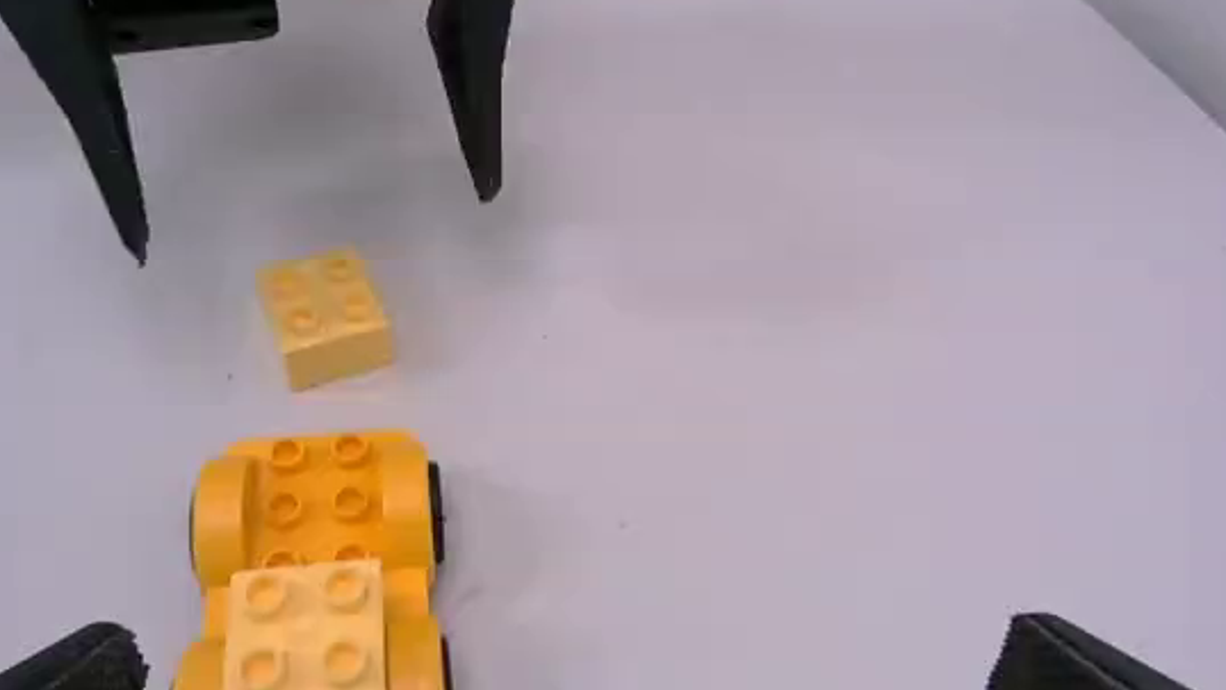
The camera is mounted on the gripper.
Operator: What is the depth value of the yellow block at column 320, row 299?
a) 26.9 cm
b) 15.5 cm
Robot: a
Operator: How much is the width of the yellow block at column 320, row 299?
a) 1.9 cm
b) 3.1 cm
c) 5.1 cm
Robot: b
